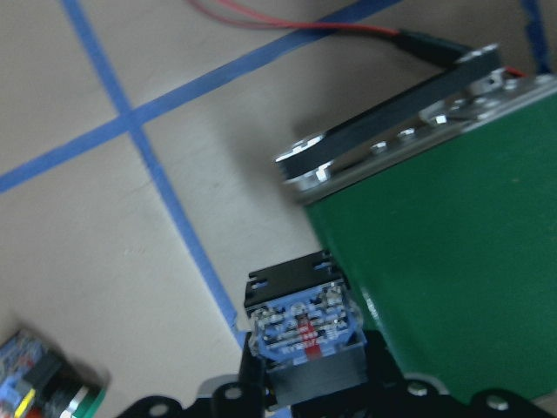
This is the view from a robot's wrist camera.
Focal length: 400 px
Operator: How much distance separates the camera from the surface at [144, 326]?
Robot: Roughly 28.8 cm.
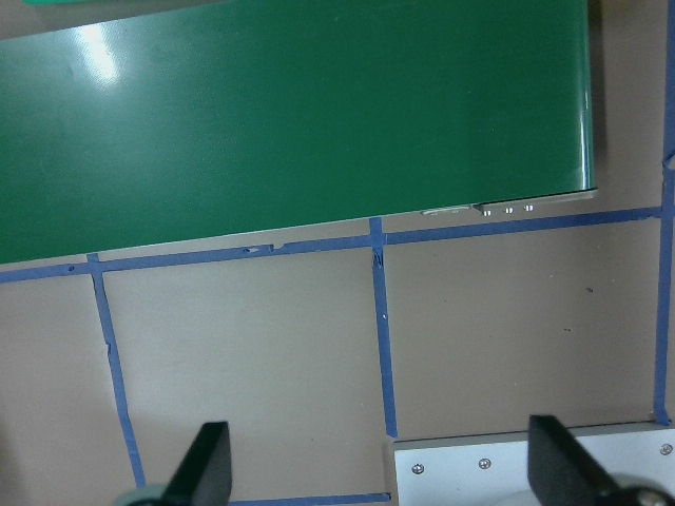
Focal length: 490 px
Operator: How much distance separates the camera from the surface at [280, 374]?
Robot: Roughly 44.2 cm.
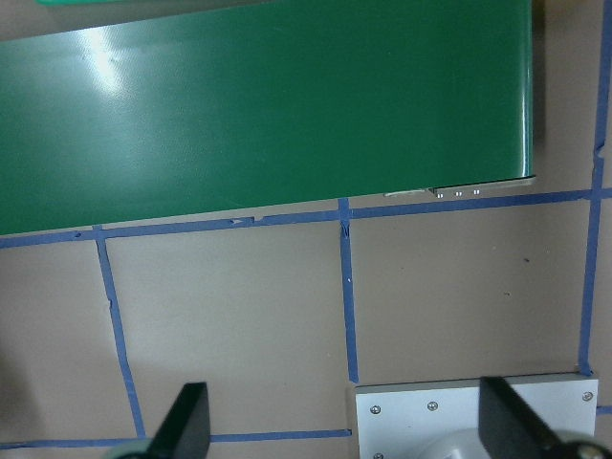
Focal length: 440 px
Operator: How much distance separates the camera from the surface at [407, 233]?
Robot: Roughly 43.3 cm.
